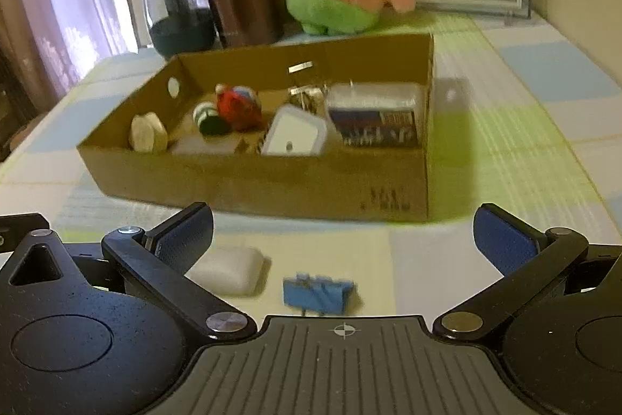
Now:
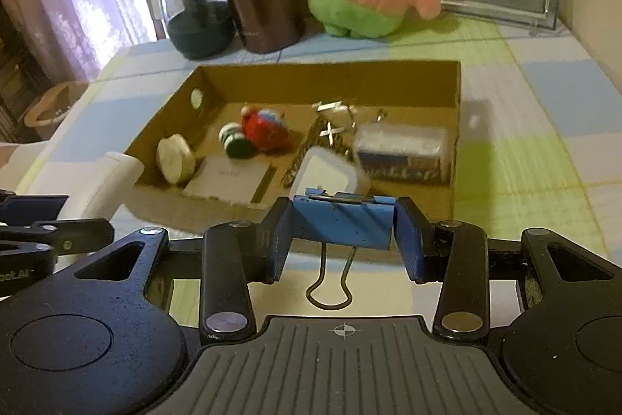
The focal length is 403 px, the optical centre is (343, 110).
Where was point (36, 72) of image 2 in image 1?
[23, 101]
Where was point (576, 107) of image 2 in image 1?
[555, 79]
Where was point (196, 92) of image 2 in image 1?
[173, 80]
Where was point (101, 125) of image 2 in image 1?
[79, 120]
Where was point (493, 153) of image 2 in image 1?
[471, 120]
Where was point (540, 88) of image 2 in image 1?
[517, 66]
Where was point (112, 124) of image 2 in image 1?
[90, 119]
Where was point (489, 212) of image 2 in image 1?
[470, 169]
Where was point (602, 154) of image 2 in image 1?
[585, 116]
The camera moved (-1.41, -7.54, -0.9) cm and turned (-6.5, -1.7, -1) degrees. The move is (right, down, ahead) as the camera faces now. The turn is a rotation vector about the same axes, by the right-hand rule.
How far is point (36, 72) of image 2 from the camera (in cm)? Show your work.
Match in image 1: (23, 101)
Lens distortion: too large to triangulate
Depth by eye ≈ 181.2 cm
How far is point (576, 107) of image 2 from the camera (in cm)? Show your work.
Match in image 1: (555, 79)
Lens distortion: too large to triangulate
Depth by eye ≈ 41.5 cm
